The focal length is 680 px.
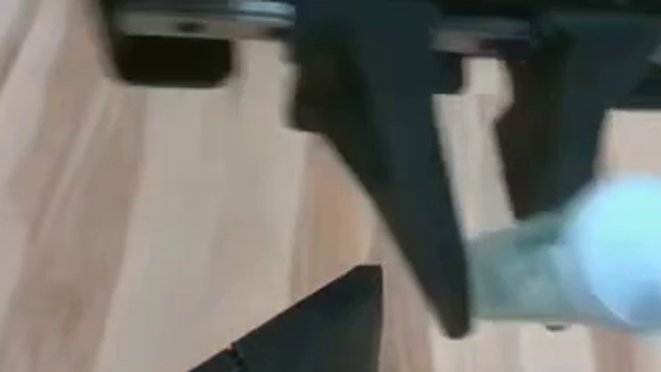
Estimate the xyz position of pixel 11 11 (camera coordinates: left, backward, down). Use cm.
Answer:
(19.8, -47.6, -11.1)

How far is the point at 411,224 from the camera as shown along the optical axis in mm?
155

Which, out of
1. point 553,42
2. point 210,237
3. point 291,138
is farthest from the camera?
point 291,138

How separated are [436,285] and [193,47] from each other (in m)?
0.093

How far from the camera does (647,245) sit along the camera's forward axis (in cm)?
10.5

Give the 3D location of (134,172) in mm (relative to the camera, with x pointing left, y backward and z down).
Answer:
(109, -418, -8)

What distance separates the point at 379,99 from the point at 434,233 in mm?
33

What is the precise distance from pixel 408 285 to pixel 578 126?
0.784ft

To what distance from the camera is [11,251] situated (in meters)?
0.388

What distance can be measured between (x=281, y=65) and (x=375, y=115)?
0.325 meters

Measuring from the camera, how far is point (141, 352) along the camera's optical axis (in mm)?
364

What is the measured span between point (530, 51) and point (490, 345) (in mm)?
231

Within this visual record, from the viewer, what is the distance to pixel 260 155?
43.2 centimetres

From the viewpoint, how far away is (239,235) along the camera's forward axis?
1.320 feet

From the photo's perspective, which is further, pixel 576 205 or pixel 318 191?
pixel 318 191

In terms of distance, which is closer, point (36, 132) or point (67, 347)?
point (67, 347)

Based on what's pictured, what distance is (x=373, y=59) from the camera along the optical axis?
0.154 meters

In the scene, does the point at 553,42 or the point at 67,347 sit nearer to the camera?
the point at 553,42

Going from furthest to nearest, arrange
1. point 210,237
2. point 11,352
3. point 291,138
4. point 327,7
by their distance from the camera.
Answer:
point 291,138 > point 210,237 > point 11,352 > point 327,7

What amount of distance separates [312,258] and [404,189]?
0.247 m

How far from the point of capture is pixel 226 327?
373 millimetres

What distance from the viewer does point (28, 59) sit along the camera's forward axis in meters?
0.456

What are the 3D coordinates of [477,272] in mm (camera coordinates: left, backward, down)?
(-35, -157, 20)
